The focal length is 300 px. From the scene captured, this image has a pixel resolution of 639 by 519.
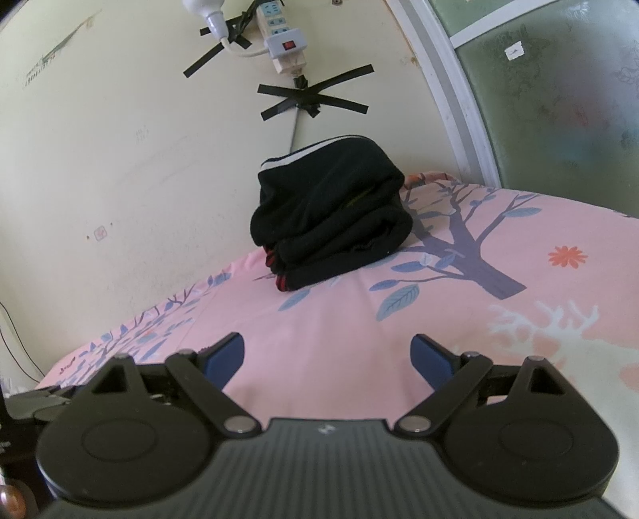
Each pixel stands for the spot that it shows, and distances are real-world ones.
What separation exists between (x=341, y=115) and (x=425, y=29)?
25.1 centimetres

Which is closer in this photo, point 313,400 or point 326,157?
point 313,400

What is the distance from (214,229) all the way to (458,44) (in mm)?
570

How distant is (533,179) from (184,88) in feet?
2.130

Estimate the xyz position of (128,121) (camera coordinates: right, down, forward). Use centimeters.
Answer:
(-40.0, -28.8, 44.1)

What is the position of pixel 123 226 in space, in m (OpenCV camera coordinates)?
(-0.426, -0.079, 0.506)

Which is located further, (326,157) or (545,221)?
(326,157)

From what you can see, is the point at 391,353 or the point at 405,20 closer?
the point at 391,353

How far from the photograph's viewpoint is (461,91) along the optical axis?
1.416 feet

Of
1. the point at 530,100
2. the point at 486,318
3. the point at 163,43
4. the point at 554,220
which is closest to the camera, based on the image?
the point at 486,318

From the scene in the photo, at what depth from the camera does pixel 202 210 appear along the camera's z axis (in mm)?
527

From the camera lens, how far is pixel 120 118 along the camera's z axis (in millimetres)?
435

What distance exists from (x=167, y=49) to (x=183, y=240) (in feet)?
1.324

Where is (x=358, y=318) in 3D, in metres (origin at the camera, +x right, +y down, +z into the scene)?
(0.023, 0.042, 0.234)

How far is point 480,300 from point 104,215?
66.7 centimetres

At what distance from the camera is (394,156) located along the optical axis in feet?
1.807

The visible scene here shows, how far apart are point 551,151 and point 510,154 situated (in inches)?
3.88

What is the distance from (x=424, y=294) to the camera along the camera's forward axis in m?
0.223

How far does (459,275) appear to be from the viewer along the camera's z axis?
22.5 cm

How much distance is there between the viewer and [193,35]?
410mm

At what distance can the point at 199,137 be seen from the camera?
19.05 inches

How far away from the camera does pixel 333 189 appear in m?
0.336

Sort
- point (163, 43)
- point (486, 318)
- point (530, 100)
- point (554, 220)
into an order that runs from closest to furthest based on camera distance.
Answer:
point (486, 318) < point (554, 220) < point (530, 100) < point (163, 43)
